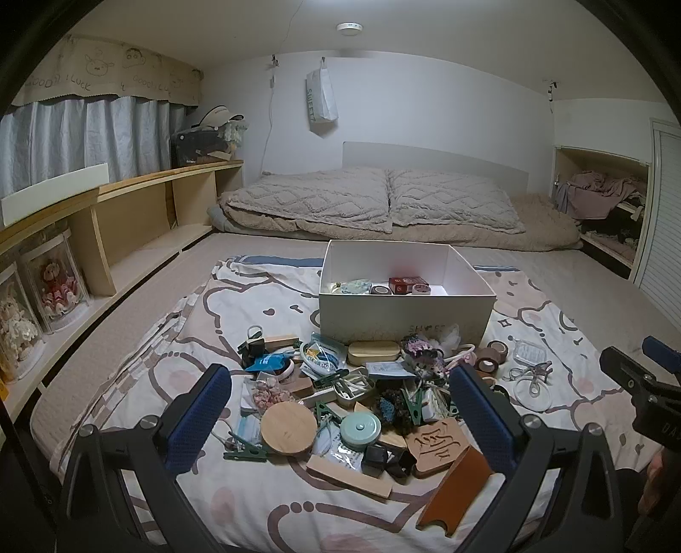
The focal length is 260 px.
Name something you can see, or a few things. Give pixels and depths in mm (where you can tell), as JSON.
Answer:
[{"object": "round wooden lid", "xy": [288, 430], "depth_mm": 264}, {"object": "carved wooden coaster", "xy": [438, 443], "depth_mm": 258}, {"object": "white box", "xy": [404, 315], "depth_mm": 405}, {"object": "patterned blanket", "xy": [178, 366], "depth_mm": 355}, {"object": "closet niche", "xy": [604, 199]}, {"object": "mint round tin", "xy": [360, 430], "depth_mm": 277}]

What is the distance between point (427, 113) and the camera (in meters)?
1.095

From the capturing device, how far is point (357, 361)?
0.403 metres

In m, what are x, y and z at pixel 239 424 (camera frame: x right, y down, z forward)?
(-0.125, 0.169, 0.283)

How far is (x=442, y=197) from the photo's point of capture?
1.032 metres

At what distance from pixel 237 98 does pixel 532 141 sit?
1.761 metres

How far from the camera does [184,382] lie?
0.331 metres

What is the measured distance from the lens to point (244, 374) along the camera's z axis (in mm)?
378

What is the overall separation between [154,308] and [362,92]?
1331 millimetres

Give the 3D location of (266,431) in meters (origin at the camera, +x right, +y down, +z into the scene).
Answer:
(-0.081, 0.159, 0.258)

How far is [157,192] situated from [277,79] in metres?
0.851

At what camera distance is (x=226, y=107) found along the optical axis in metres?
1.102

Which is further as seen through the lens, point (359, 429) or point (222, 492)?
point (359, 429)

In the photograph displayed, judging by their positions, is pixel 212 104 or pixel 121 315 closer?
pixel 121 315

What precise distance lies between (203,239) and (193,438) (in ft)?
3.536

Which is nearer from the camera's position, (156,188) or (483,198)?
(156,188)

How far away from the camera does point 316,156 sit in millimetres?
1252

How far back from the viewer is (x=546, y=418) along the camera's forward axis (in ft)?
0.875
